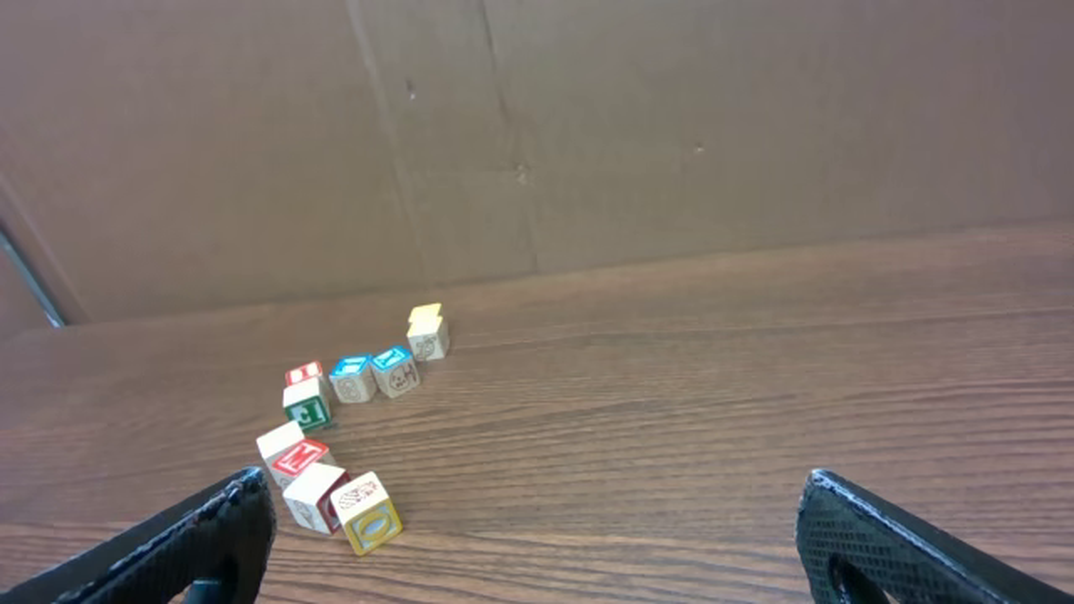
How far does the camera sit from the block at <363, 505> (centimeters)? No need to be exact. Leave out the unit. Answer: 32
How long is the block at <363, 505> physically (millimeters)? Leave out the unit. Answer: 42
